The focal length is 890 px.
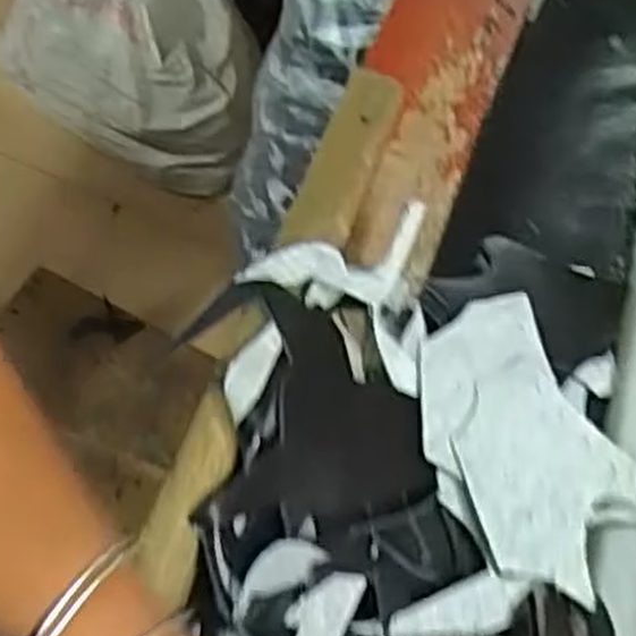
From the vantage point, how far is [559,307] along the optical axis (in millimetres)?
634

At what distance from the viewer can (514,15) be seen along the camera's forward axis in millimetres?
771

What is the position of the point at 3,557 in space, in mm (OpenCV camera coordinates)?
(-117, 89, 332)

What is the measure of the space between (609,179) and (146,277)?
125.4 centimetres

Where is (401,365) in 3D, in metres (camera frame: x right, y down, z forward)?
(0.050, 0.028, 0.561)

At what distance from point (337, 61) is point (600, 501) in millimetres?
620

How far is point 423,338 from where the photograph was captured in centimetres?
57.1

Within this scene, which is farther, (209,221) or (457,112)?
(209,221)

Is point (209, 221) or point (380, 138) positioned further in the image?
point (209, 221)

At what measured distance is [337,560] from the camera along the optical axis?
480 millimetres

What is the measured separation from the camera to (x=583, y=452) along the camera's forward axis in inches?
21.80

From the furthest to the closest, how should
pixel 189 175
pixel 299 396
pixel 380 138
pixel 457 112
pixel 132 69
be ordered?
pixel 189 175 → pixel 132 69 → pixel 457 112 → pixel 380 138 → pixel 299 396

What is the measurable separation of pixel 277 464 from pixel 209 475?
3.8cm

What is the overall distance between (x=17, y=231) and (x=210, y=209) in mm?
407

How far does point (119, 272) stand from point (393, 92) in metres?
1.290

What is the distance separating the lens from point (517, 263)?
0.645 metres

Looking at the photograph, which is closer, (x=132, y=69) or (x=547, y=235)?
(x=547, y=235)

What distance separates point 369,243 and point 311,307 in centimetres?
12.3

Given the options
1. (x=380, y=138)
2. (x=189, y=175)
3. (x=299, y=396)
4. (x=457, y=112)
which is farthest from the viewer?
(x=189, y=175)

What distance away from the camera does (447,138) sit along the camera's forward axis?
0.683m

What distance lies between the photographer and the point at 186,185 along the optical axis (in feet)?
5.866

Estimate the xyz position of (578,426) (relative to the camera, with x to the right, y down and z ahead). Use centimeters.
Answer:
(15.4, 6.3, 56.5)

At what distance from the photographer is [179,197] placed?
1.801 m
